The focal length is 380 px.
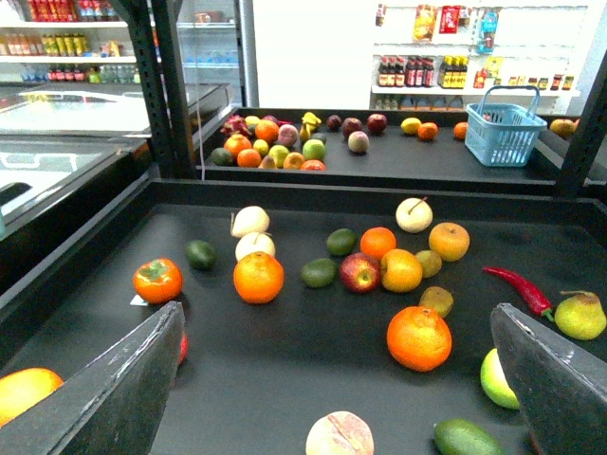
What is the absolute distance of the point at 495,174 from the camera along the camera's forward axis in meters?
1.342

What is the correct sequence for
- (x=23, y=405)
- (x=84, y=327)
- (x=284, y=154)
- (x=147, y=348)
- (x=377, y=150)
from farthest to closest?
1. (x=377, y=150)
2. (x=284, y=154)
3. (x=84, y=327)
4. (x=23, y=405)
5. (x=147, y=348)

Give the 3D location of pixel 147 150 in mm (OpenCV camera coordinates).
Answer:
(-461, -244, 1114)

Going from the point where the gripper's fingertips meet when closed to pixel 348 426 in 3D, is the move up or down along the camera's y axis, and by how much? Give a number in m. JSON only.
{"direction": "down", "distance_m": 0.217}

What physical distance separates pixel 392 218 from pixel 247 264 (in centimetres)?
47.3

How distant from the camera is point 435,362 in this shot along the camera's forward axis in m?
0.567

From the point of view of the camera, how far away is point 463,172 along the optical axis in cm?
135.3

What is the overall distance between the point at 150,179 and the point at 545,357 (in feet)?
3.667

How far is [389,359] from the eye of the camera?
2.022 ft

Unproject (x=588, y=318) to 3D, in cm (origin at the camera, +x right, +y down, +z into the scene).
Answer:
(47.5, 14.2, 62.2)

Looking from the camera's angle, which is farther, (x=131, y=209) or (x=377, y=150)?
(x=377, y=150)

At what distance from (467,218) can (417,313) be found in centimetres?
53.8

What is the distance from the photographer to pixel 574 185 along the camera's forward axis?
103.6cm

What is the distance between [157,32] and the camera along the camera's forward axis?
0.897m

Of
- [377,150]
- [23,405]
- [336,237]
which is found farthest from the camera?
[377,150]

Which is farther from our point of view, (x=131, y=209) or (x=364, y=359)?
(x=131, y=209)

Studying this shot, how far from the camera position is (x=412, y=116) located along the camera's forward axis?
6.061 ft

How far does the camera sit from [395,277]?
73.3 cm

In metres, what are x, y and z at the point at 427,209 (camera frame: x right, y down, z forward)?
(0.308, -0.056, 0.936)

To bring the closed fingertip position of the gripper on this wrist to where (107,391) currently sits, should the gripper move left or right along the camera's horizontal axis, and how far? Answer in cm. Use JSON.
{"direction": "left", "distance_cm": 4.4}

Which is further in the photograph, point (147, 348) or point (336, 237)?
point (336, 237)

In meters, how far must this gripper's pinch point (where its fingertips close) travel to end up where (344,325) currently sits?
0.603

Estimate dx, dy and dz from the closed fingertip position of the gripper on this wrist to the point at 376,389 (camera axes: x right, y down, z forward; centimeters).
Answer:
(10.3, 21.5, 47.0)

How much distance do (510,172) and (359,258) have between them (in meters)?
0.940

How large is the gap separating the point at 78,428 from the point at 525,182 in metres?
1.274

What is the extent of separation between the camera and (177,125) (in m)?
1.029

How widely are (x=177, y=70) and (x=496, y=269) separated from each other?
0.895 m
